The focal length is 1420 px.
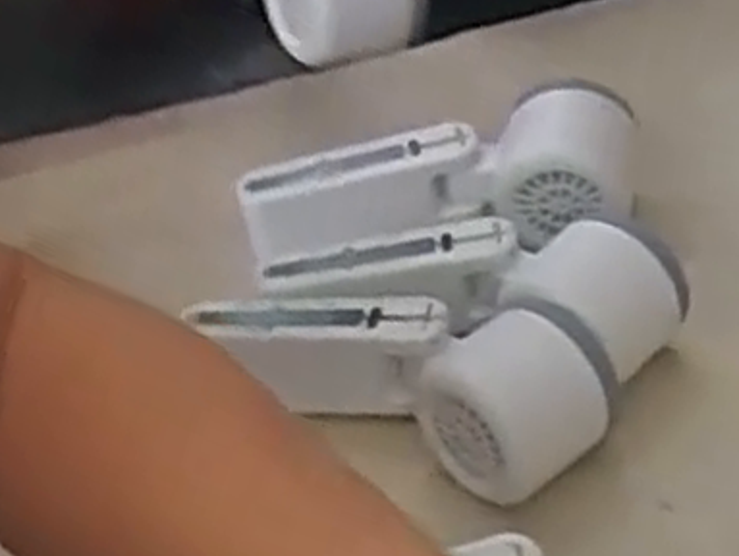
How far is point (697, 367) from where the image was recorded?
0.556 metres

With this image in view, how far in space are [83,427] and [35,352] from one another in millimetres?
31

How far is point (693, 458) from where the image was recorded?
52.6 cm

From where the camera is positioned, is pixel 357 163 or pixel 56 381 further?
pixel 357 163

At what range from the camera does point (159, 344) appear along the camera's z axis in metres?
0.397

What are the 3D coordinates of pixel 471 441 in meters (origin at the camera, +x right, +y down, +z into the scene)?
(0.036, 0.057, 0.495)

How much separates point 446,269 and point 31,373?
0.200 m

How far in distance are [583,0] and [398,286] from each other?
0.253m

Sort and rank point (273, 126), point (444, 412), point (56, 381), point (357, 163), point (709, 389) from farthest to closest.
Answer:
point (273, 126)
point (357, 163)
point (709, 389)
point (444, 412)
point (56, 381)

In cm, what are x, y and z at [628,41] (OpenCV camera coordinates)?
(12.9, -11.8, 70.8)

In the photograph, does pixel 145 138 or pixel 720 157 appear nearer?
pixel 720 157

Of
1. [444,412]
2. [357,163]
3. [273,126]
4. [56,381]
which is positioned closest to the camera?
[56,381]

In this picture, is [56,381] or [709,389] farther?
[709,389]

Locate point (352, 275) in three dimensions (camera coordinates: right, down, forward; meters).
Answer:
(-0.007, -0.001, 0.562)

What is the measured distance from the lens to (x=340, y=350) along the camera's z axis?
0.541m

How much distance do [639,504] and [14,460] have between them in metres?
0.233

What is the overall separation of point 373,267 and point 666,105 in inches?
7.62

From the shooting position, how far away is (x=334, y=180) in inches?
24.01

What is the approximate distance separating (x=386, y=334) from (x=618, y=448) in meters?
0.099

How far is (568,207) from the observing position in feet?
1.929

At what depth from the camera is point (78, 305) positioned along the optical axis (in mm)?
409

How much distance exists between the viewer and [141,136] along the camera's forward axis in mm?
705

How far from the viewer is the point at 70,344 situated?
402 mm
